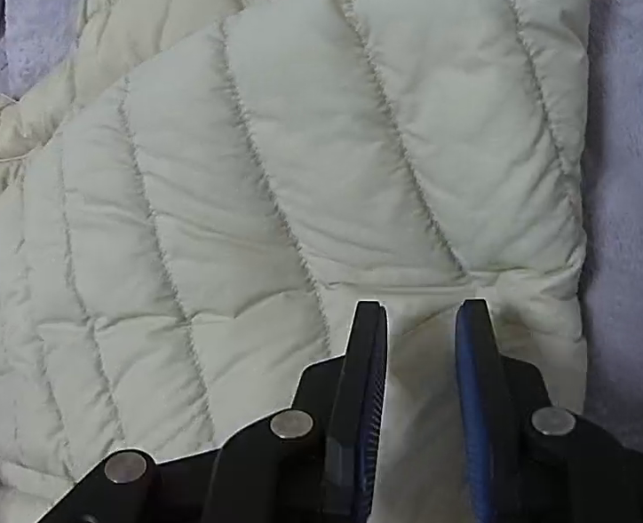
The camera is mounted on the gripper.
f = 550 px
From where the picture was taken, pixel (460, 491) is about 12.4 centimetres away.
The range from the camera to pixel (215, 72) is 14.7 centimetres.
Between pixel (366, 291) and pixel (589, 451), the object deeper in the scene is pixel (366, 291).
The distance from the camera to pixel (0, 405) comes out to 22.9 centimetres.
In this photo, of pixel (468, 252) and pixel (65, 19), the more distant one is pixel (65, 19).
